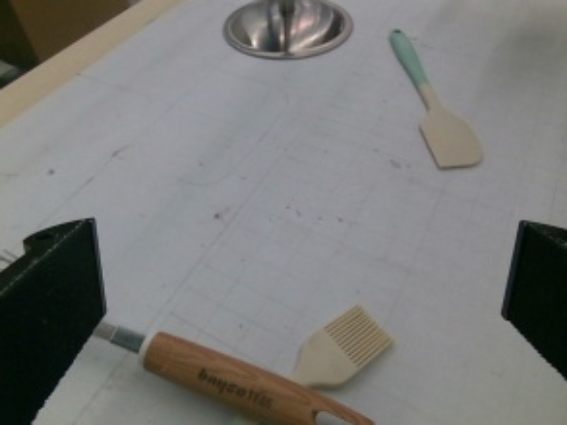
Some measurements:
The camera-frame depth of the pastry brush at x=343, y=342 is two hundred forty millimetres.
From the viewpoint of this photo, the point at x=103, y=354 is two hundred forty-one millimetres away.
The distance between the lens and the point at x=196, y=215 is three hundred eight millimetres.
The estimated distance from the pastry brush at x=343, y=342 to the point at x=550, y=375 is one hundred eleven millimetres.
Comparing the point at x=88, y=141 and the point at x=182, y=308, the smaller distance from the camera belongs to the point at x=182, y=308.
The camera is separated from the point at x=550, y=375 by two hundred thirty-two millimetres.
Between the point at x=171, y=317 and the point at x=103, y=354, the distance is forty-four millimetres.
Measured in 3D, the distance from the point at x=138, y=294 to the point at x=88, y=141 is one hundred seventy-two millimetres.
